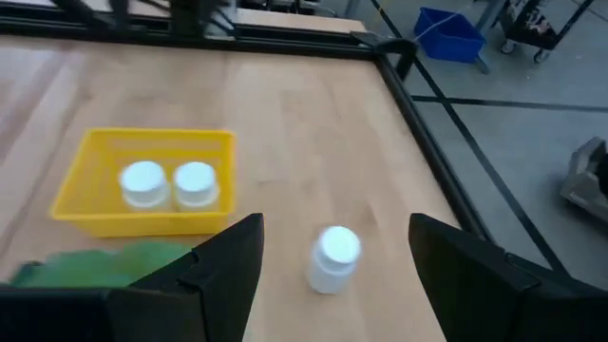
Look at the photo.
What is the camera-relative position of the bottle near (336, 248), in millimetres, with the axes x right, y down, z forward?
(27, 65, 267)
